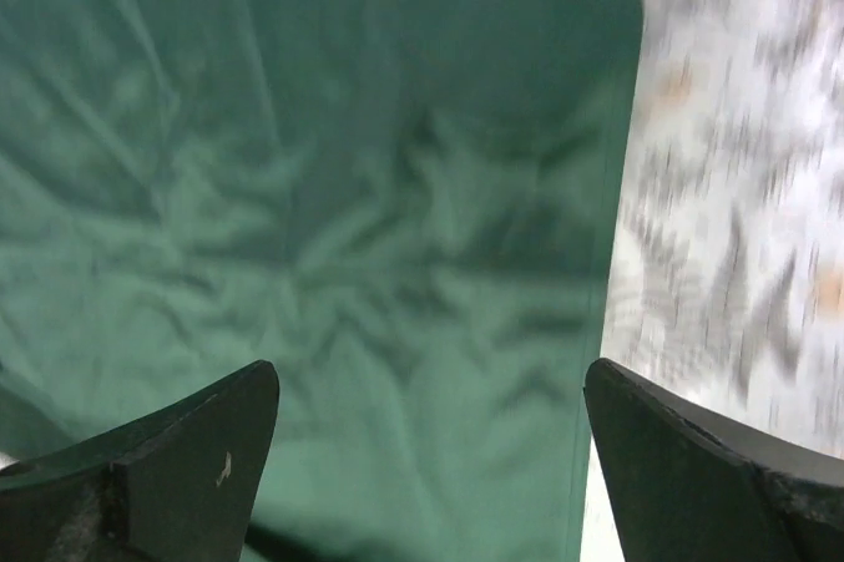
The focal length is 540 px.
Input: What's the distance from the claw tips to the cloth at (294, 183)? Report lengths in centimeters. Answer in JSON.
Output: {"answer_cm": 15.7}
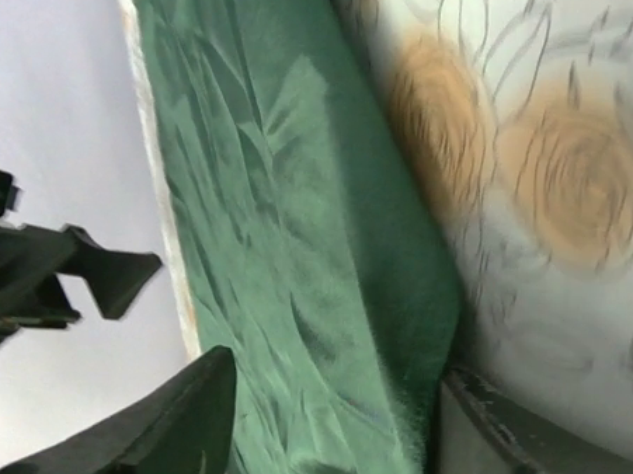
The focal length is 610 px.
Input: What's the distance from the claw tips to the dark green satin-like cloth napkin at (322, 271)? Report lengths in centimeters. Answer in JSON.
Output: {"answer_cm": 3.0}
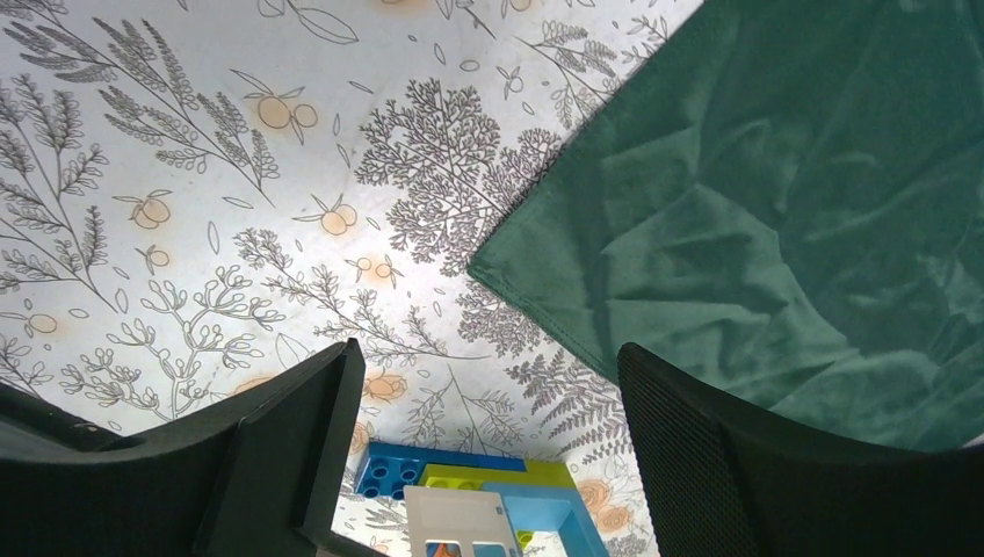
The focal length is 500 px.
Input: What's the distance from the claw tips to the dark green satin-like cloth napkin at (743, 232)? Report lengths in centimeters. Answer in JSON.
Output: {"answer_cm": 17.9}
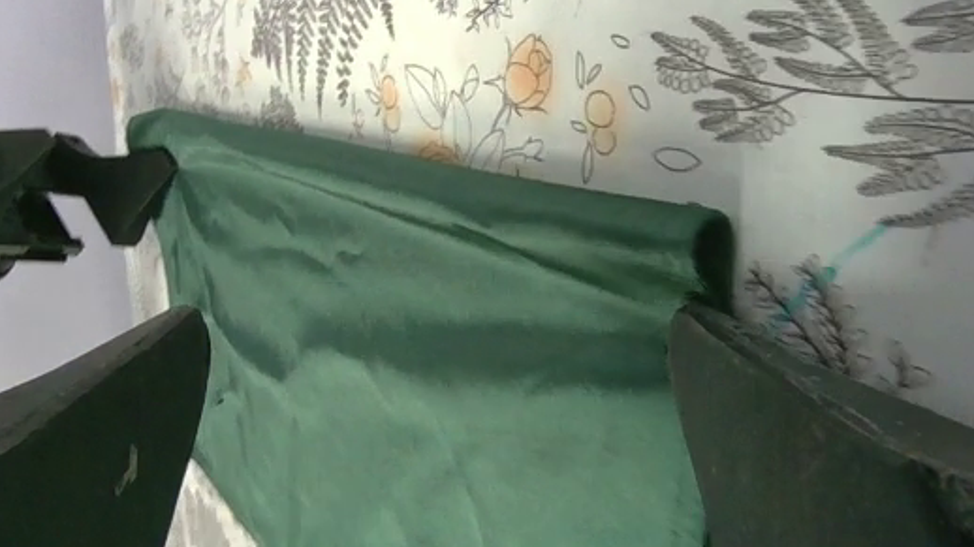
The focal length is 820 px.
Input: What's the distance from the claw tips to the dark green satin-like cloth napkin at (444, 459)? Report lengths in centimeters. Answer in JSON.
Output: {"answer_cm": 10.4}
